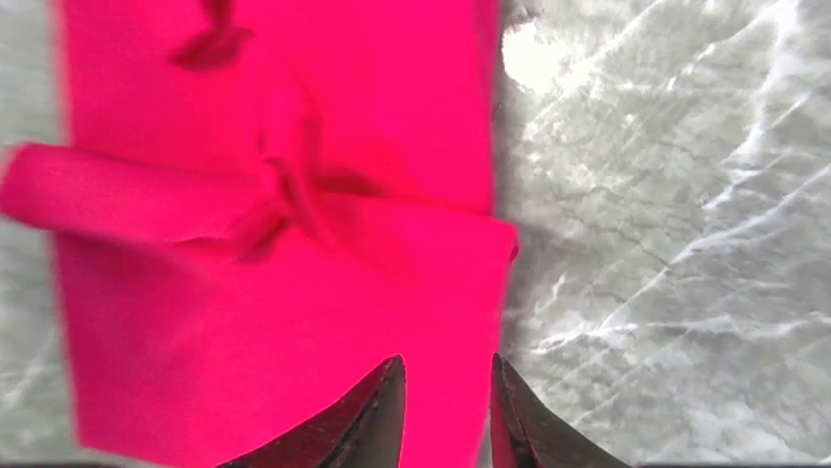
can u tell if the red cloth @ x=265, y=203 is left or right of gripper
left
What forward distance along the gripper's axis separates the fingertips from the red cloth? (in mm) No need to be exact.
84 mm
